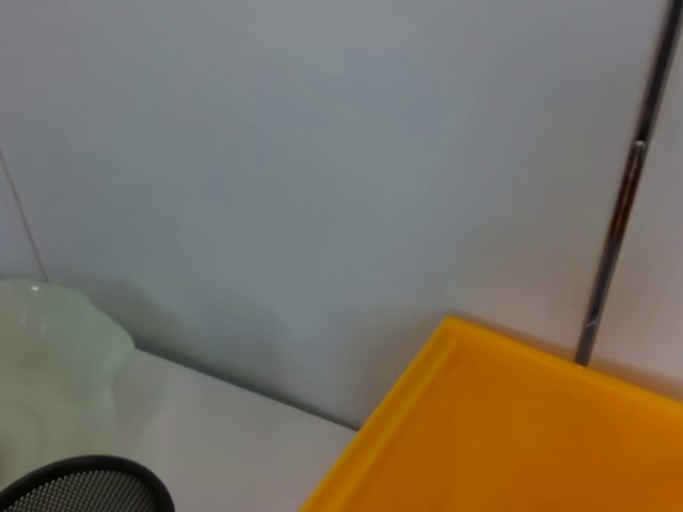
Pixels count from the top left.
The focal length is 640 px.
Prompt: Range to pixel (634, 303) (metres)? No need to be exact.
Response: 0.28 m

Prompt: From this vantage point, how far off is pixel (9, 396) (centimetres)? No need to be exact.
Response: 44 cm

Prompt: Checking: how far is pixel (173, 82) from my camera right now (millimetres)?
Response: 339 mm

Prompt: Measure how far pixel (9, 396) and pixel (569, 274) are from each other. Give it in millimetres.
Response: 366 mm

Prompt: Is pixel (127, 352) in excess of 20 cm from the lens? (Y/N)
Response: Y

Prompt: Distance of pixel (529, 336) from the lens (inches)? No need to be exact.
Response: 13 in

